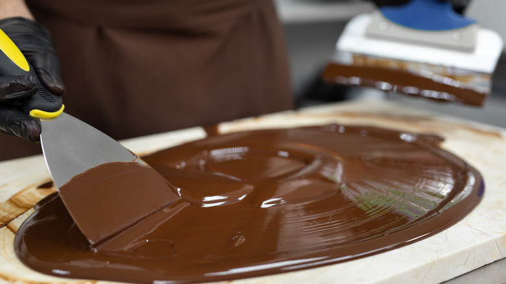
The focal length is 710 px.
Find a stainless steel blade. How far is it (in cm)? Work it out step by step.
Location: (77, 148)
Opposite edges: (41, 142), (136, 156)
Size in pixels = √((136 − 41)² + (156 − 142)²) = 96 px
Physical size ≈ 7.0 cm
Distance from the camera = focal length × physical size / size in pixels = 710 × 7.0 / 96 = 51.8 cm
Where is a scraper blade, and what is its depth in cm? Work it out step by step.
Location: (102, 180)
Opposite edges: (41, 126), (144, 218)
Size in pixels = √((144 − 41)² + (218 − 126)²) = 138 px
Physical size ≈ 10.0 cm
Distance from the camera = focal length × physical size / size in pixels = 710 × 10.0 / 138 = 51.4 cm
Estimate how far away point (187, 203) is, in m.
0.544
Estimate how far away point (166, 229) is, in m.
0.509
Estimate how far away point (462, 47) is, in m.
0.738
